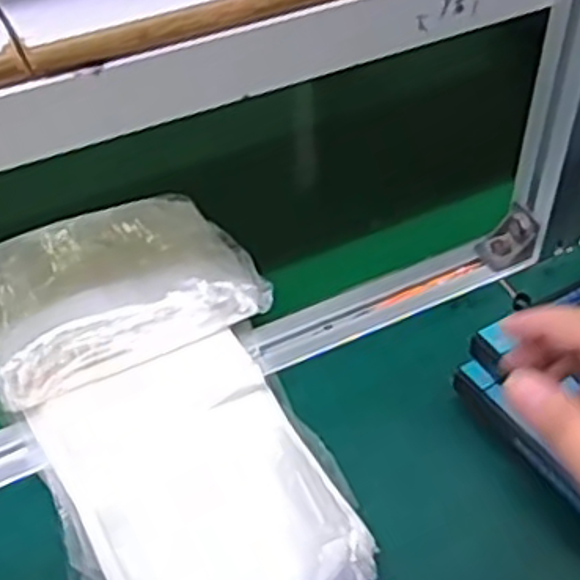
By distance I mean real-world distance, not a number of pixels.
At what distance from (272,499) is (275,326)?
166mm

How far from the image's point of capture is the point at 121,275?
21.80 inches

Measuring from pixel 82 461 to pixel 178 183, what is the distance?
48.3 cm

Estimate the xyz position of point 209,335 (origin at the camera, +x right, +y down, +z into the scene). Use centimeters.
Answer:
(-5.1, 3.0, 56.7)

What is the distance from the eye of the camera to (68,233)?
1.987 feet

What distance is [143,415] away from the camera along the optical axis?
535 millimetres

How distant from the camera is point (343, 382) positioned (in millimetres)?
572

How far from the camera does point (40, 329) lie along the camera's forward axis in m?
0.52

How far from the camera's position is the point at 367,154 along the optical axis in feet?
3.11

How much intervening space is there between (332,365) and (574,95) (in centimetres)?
22.8

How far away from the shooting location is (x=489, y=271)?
0.63m

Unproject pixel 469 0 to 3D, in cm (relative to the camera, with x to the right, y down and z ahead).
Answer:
(10.1, -16.0, 49.9)

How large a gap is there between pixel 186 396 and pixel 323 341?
0.10 m

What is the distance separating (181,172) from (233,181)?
5.6cm

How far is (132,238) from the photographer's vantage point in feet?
1.95

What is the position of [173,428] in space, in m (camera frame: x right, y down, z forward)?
(-0.069, 0.084, 0.527)

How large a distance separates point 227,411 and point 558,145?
0.904 ft

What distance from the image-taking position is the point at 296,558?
44.7 centimetres
